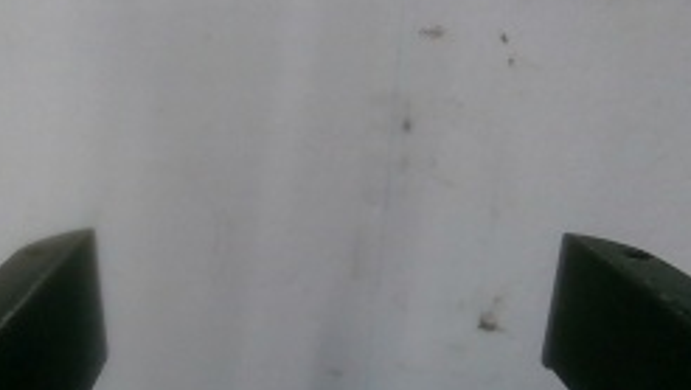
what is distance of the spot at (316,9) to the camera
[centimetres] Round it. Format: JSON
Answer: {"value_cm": 22}
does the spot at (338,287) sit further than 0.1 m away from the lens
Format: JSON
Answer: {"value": true}
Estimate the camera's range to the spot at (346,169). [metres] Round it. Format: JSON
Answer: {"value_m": 0.22}
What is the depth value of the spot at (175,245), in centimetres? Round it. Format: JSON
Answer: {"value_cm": 23}
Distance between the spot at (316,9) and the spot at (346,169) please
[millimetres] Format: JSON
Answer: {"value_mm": 57}
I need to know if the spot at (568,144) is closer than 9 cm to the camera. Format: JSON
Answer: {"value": false}
